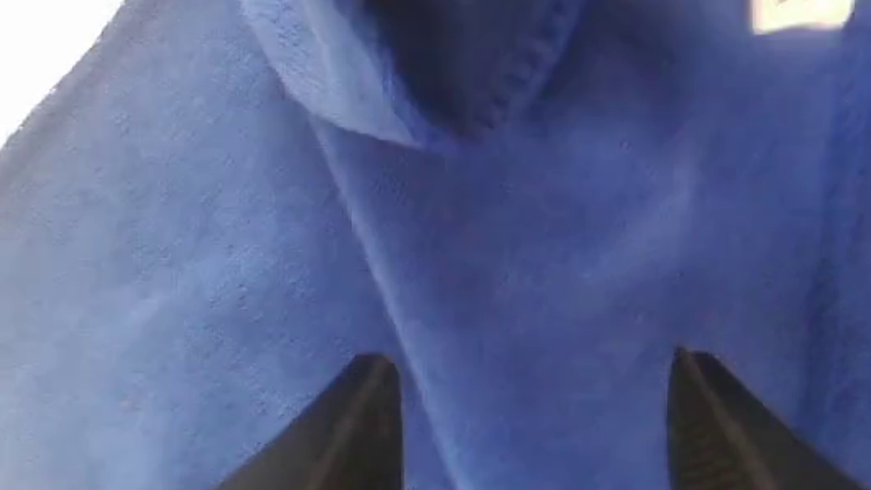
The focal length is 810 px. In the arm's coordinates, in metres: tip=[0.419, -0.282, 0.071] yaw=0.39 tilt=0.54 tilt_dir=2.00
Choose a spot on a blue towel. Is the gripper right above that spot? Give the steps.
Blue towel: pixel (520, 166)
Where the gripper would land: (536, 395)
Error right in the image ≈ -0.003 m
Error up in the image ≈ 0.046 m
Image right, in the arm's axes = (cos(yaw), sin(yaw)) = (cos(0.39), sin(0.39)) = (0.925, 0.380)
Image up, in the arm's axes = (-sin(yaw), cos(yaw)) = (-0.380, 0.925)
Move = error right × image right + error up × image up = -0.003 × (0.925, 0.380) + 0.046 × (-0.380, 0.925) = (-0.020, 0.041) m
Target = tip + move = (0.419, -0.282) + (-0.020, 0.041) = (0.399, -0.241) m
Distance to move = √((-0.020)² + 0.041²) = 0.046 m
Lined up (within 0.02 m)? 0.046 ≥ 0.02, so no
